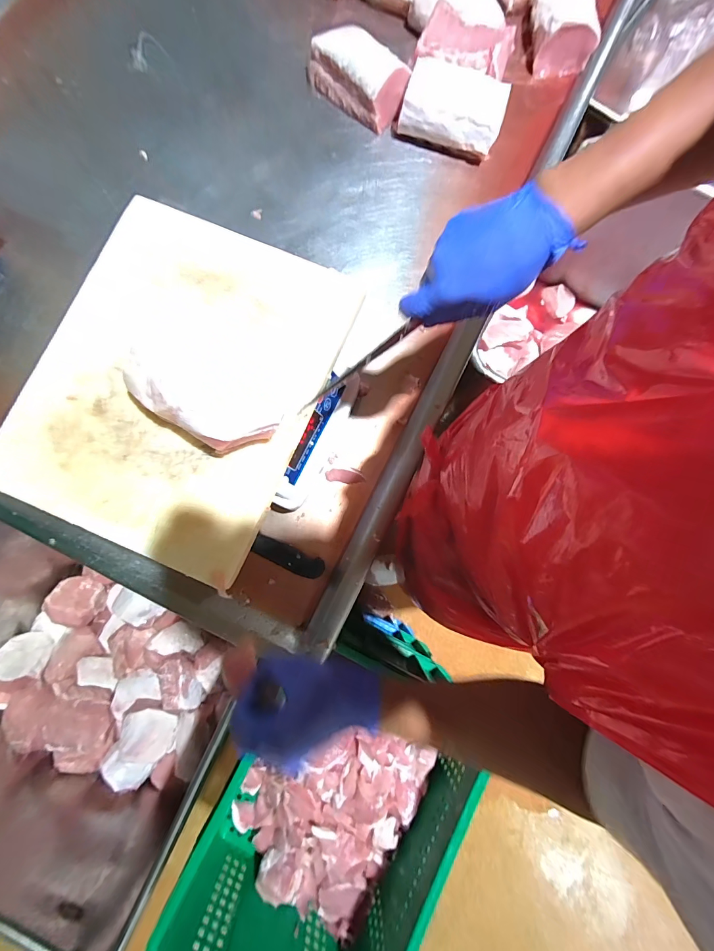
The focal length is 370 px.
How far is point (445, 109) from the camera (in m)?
0.646
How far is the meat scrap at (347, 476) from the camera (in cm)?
58.3
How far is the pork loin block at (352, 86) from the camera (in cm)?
69.1
